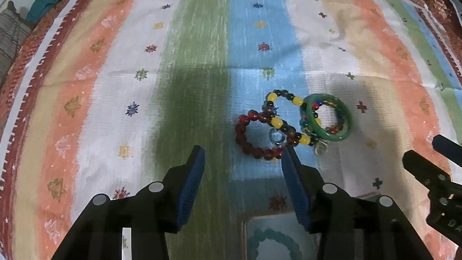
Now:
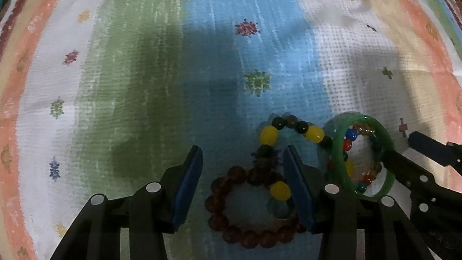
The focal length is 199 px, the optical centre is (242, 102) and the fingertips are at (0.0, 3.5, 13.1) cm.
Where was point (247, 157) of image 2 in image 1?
[259, 108]
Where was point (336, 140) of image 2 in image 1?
[308, 104]
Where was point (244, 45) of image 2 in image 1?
[262, 55]
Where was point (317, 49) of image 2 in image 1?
[302, 59]
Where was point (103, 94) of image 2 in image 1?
[178, 71]
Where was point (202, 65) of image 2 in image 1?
[238, 62]
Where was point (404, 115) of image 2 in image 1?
[361, 100]
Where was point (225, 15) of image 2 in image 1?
[252, 39]
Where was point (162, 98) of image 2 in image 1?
[218, 75]
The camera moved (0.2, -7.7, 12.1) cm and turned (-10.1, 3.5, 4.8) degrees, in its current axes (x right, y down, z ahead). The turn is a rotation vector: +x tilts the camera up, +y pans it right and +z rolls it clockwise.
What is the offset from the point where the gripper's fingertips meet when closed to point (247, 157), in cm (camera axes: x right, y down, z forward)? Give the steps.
Same point in image 1: (259, 108)
Lens distortion: small
Without the rotation = (259, 108) rotated by (10.1, -3.5, -4.8) degrees = (246, 72)
Shift in y = 72 - 157 = -85 px
Pixels from centre = 72 - 102 = -30 px
Depth = (focal length * move down - pixels from centre * move ahead) / shift = (199 * (-7.7) - (-30) * 12.1) / (-85) = (-1532.3 - (-363)) / (-85) = -1169.3 / (-85) = 13.8 cm
Right of the camera: about 0.3 cm
Down from the camera: about 4.0 cm
From the fingertips = (right, down, depth) - fingertips = (0.3, 4.0, 13.8) - (0.0, 3.5, 13.1) = (0.3, 0.5, 0.7) cm
Would closing now pinch that exact spot? maybe
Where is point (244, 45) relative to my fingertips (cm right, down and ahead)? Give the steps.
Same point in image 1: (262, 55)
Lens distortion: small
Without the rotation = (262, 55) rotated by (10.1, -3.5, -4.8) degrees = (245, 15)
Shift in y = 15 - 45 = -30 px
Pixels from centre = 15 - 102 = -87 px
Depth = (focal length * move down - pixels from centre * move ahead) / shift = (199 * (-7.7) - (-87) * 12.1) / (-30) = (-1532.3 - (-1052.7)) / (-30) = -479.6 / (-30) = 16.0 cm
Right of the camera = (x - centre x) * depth / focal length = (244 - 242) * 16.0 / 199 = 0.2 cm
Down from the camera = (y - centre y) * depth / focal length = (45 - 102) * 16.0 / 199 = -4.6 cm
From the fingertips = (right, down, depth) - fingertips = (0.2, -4.6, 16.0) - (0.0, 3.5, 13.1) = (0.2, -8.1, 2.9) cm
Would closing now pinch that exact spot? no
